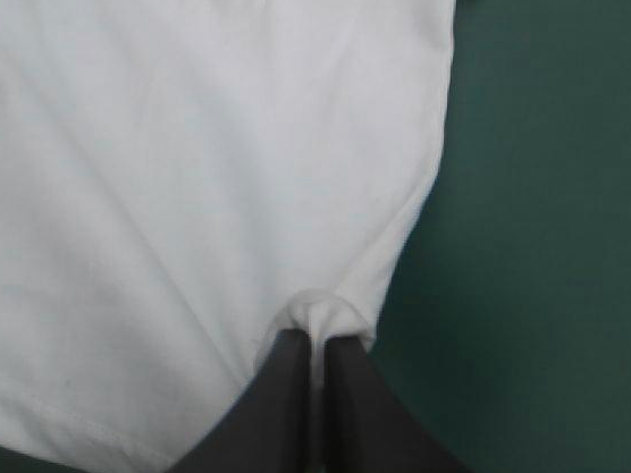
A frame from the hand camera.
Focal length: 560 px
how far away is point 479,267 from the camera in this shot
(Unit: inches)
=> 10.0
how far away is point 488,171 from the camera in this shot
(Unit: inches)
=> 10.1
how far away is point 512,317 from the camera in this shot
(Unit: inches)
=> 9.9
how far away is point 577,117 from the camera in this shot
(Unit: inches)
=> 9.8
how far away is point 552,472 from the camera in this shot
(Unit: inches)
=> 9.6
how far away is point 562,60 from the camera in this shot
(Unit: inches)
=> 9.9
